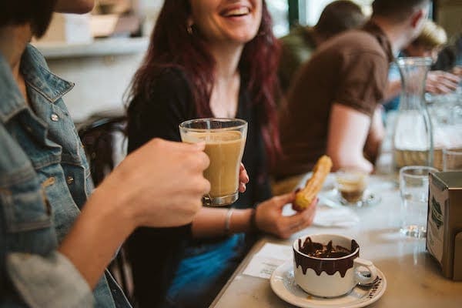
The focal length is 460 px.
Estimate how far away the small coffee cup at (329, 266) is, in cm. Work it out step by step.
Opposite edges: (293, 269), (376, 269)
Physical span ~ 15.3 cm
Span in the image = 376 - 293 = 83 px
Distance = focal length * physical span / span in the image = 460 * 15.3 / 83 = 84.8 cm
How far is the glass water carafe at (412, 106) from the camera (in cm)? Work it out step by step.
Opposite edges: (413, 57), (413, 165)
Physical span ~ 37.5 cm
Span in the image = 165 - 57 = 108 px
Distance = focal length * physical span / span in the image = 460 * 37.5 / 108 = 159.7 cm
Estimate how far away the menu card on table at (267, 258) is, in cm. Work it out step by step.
Opposite edges: (249, 275), (287, 245)
Physical span ~ 11.2 cm
Span in the image = sqrt((287 - 249)**2 + (275 - 245)**2) = 48 px
Distance = focal length * physical span / span in the image = 460 * 11.2 / 48 = 107.3 cm
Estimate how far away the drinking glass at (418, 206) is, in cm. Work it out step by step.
Opposite edges: (419, 165), (406, 235)
Physical span ~ 19.3 cm
Span in the image = sqrt((419 - 406)**2 + (235 - 165)**2) = 71 px
Distance = focal length * physical span / span in the image = 460 * 19.3 / 71 = 125.0 cm
